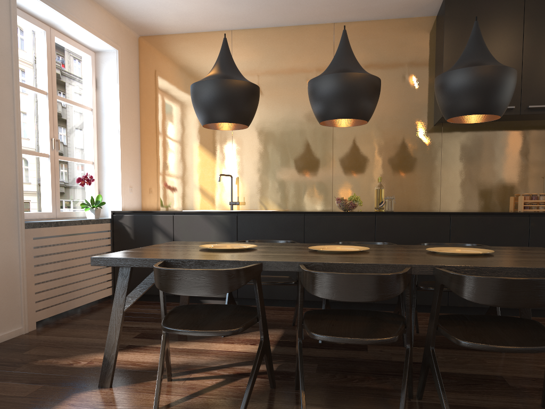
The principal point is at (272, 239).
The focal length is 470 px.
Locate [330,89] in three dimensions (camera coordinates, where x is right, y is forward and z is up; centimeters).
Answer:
(31, 250, 80)

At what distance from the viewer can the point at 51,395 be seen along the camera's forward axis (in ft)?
7.65

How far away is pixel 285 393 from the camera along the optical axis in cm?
237

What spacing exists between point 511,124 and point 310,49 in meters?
2.11

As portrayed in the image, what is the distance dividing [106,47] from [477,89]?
144 inches

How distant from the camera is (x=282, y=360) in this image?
2.86 metres

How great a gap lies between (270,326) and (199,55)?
10.1ft

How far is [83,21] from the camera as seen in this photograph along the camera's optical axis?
13.6 ft

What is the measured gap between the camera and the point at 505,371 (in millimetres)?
2676

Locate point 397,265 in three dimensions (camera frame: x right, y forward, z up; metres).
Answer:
(0.56, 2.13, -0.12)

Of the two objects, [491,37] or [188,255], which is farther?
[491,37]

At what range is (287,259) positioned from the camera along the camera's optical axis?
2.30m

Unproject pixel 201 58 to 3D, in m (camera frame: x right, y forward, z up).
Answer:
(-0.76, 5.05, 1.94)

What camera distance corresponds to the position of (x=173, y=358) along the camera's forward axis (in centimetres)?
290

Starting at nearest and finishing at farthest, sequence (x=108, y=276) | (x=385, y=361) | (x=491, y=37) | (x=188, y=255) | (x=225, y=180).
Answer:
(x=188, y=255) → (x=385, y=361) → (x=491, y=37) → (x=108, y=276) → (x=225, y=180)

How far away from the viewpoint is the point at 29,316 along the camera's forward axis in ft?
11.5

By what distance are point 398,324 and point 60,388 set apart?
1.73 m

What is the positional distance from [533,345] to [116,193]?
13.3ft

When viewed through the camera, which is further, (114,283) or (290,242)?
(114,283)

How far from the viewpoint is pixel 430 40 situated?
462 cm

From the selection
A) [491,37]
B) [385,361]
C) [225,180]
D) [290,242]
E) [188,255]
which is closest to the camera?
[188,255]

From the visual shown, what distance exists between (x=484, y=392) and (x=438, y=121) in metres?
2.83

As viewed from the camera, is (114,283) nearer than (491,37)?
No
